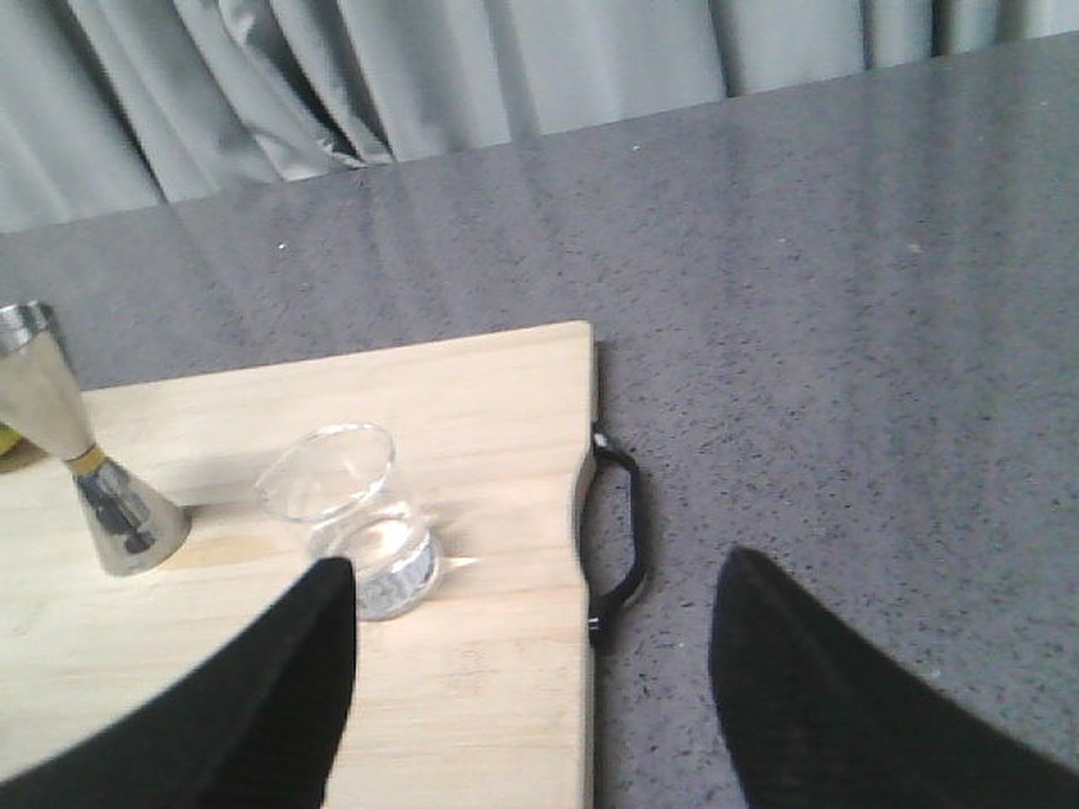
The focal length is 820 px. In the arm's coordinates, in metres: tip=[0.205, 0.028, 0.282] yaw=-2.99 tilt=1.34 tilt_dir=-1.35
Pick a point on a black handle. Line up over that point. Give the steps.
Black handle: at (604, 605)
Spot straight below the gripper: below the image
Gap right in the image ≈ -0.017 m
Gap up in the image ≈ 0.121 m
Image right, in the arm's axes = (cos(yaw), sin(yaw)) = (cos(-2.99), sin(-2.99)) = (-0.989, -0.151)
Image up, in the arm's axes = (-sin(yaw), cos(yaw)) = (0.151, -0.989)
Move = gap right · image right + gap up · image up = -0.017 · (-0.989, -0.151) + 0.121 · (0.151, -0.989) = (0.035, -0.117) m
Goal = tip + move = (0.205, 0.028) + (0.035, -0.117) = (0.240, -0.089) m
Distance to move = √(0.035² + (-0.117)²) = 0.122 m
Lined up before moving (within 0.02 m)? 0.122 ≥ 0.02, so no
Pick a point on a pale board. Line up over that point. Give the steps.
Pale board: at (474, 683)
Spot straight below the gripper: below the image
Gap right in the image ≈ -0.063 m
Gap up in the image ≈ 0.094 m
Image right, in the arm's axes = (cos(yaw), sin(yaw)) = (cos(-2.99), sin(-2.99)) = (-0.989, -0.151)
Image up, in the arm's axes = (-sin(yaw), cos(yaw)) = (0.151, -0.989)
Move = gap right · image right + gap up · image up = -0.063 · (-0.989, -0.151) + 0.094 · (0.151, -0.989) = (0.077, -0.083) m
Goal = tip + move = (0.205, 0.028) + (0.077, -0.083) = (0.282, -0.055) m
Distance to move = √(0.077² + (-0.083)²) = 0.113 m
Lined up before moving (within 0.02 m)? 0.113 ≥ 0.02, so no
